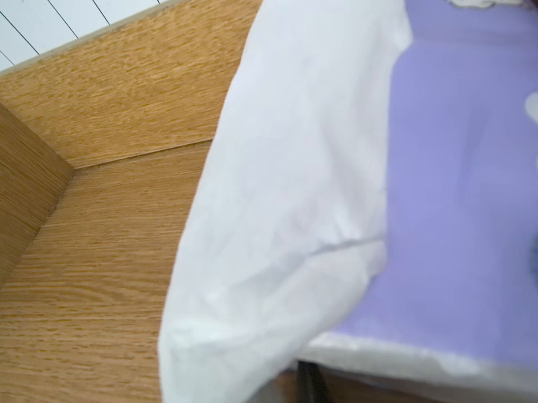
to get centred horizontally in the frame, the purple tissue pack at (477,201) needs to go left.
In the image, the loose white tissue at (286,179) is, relative to the purple tissue pack at (477,201), on the left.
